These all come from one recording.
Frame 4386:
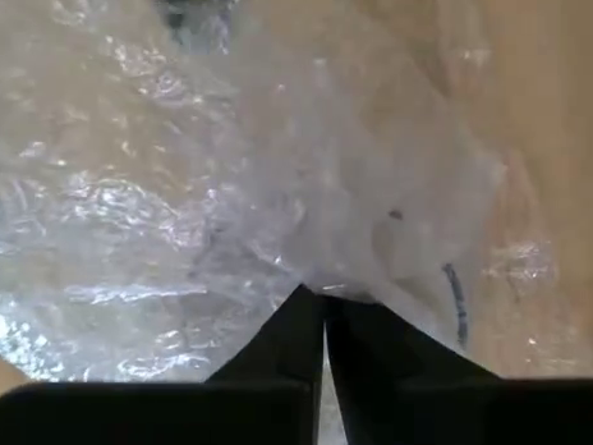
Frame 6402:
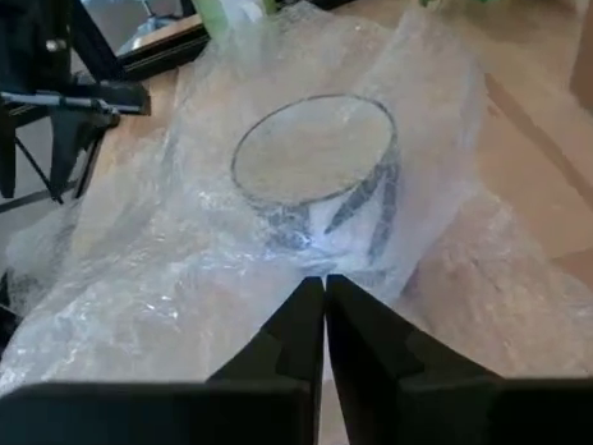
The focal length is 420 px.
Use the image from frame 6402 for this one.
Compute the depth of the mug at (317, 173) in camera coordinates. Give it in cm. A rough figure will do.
Its depth is about 19 centimetres.
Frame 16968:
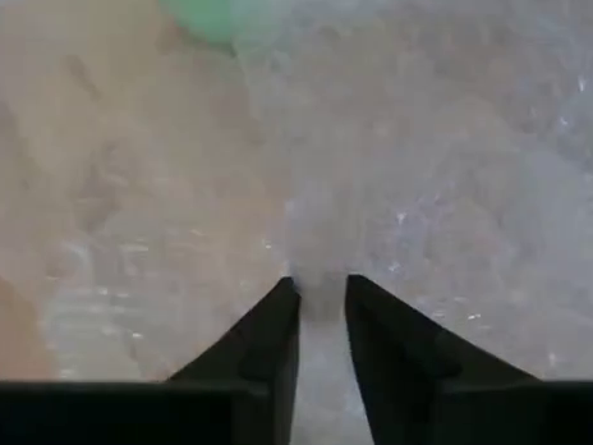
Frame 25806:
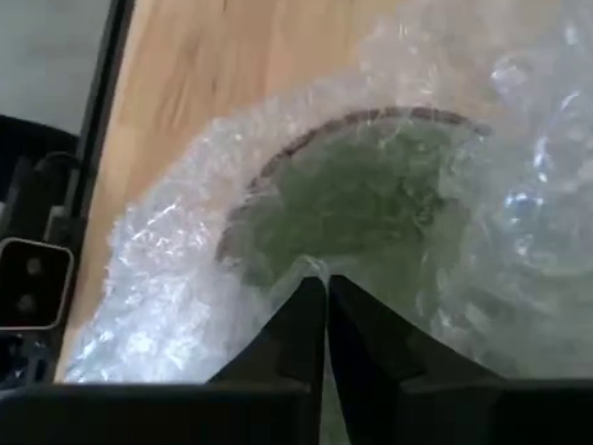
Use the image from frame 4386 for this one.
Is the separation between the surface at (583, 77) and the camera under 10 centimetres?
No.
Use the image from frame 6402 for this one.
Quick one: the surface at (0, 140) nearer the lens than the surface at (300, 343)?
No.
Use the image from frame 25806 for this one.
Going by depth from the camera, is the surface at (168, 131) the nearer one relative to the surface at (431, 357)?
No.
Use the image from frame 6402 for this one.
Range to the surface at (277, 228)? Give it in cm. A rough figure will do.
About 20 centimetres from the camera.
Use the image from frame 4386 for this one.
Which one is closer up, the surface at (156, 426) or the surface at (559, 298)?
It looks like the surface at (156, 426) is nearer.
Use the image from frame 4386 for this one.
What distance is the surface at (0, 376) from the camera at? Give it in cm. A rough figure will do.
25 centimetres or so.
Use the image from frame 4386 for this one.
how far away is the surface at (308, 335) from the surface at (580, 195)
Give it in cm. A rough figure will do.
Roughly 21 centimetres in a straight line.
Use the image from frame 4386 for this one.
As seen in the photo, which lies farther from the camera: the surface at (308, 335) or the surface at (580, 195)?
The farther one is the surface at (580, 195).
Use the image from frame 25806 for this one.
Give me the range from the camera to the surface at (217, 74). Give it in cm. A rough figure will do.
About 23 centimetres from the camera.
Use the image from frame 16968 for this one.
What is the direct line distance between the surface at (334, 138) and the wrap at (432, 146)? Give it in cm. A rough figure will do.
~4 centimetres
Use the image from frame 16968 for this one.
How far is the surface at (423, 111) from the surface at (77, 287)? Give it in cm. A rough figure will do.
Looks like 17 centimetres.
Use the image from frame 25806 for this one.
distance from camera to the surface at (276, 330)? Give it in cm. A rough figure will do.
7 centimetres from the camera.
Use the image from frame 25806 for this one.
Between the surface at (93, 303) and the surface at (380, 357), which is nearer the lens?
The closer one is the surface at (380, 357).
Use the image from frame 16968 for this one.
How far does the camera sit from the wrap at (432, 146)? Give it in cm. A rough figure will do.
Close to 17 centimetres.
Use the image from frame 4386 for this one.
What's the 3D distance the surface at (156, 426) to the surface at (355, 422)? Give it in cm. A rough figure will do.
Looks like 5 centimetres.
